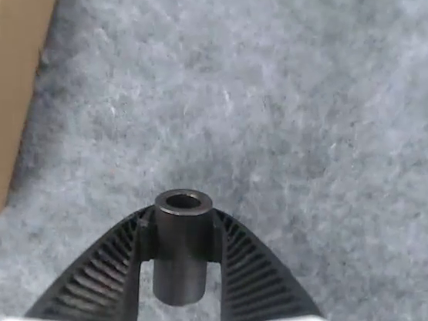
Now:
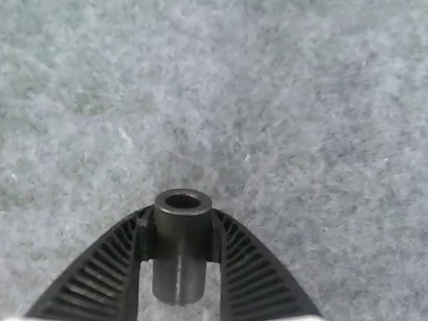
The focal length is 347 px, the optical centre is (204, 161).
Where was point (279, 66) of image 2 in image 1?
[378, 72]
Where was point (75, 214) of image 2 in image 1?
[162, 160]
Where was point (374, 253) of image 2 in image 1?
[426, 260]
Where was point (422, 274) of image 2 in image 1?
out of view
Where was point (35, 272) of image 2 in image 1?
[111, 205]
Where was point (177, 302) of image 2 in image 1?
moved
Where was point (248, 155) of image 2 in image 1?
[334, 144]
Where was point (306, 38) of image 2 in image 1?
[407, 54]
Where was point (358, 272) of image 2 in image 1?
[409, 274]
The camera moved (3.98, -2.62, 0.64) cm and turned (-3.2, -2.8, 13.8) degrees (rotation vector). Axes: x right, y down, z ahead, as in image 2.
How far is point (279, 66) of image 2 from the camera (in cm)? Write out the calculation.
Same point in image 1: (378, 72)
Lens distortion: small
Without the rotation = (378, 72) rotated by (3.2, 2.8, -13.8) degrees = (373, 6)
Disparity in x = 373 - 279 = 94 px
Pixels from centre = 373 - 204 = 169 px
Depth = (focal length * move right - pixels from centre * move ahead) / disparity = (347 * 3.98 - 169 * 0.64) / 94 = (1381.06 - 108.16) / 94 = 1272.9 / 94 = 13.5 cm
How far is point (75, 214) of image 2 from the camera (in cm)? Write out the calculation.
Same point in image 1: (162, 160)
Lens distortion: small
Without the rotation = (162, 160) rotated by (3.2, 2.8, -13.8) degrees = (178, 149)
Disparity in x = 178 - 75 = 103 px
Pixels from centre = 178 - 204 = -26 px
Depth = (focal length * move right - pixels from centre * move ahead) / disparity = (347 * 3.98 - (-26) * 0.64) / 103 = (1381.06 - (-16.64)) / 103 = 1397.7 / 103 = 13.6 cm
